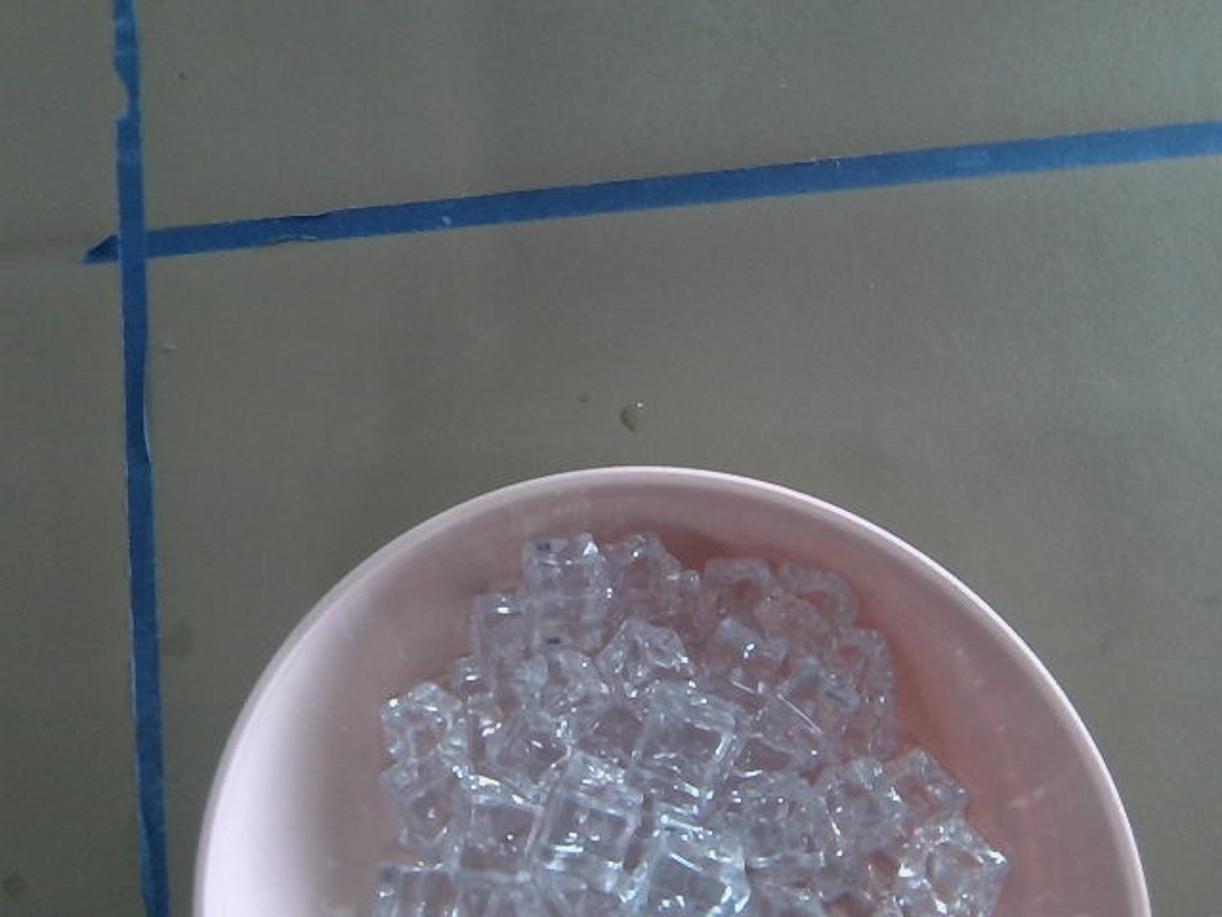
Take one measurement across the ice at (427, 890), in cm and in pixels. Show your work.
True size ≈ 2.2 cm
Edge pixels: (379, 890), (455, 890)
Size in pixels = 455 - 379 = 76 px
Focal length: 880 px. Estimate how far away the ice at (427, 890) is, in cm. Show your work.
Depth = focal length * true size / size in pixels = 880 * 2.2 / 76 = 25.5 cm
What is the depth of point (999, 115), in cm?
27.7
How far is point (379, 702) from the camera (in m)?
0.25
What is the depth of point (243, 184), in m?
0.31
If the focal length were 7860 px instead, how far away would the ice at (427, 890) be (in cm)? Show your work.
Depth = focal length * true size / size in pixels = 7860 * 2.2 / 76 = 227.5 cm
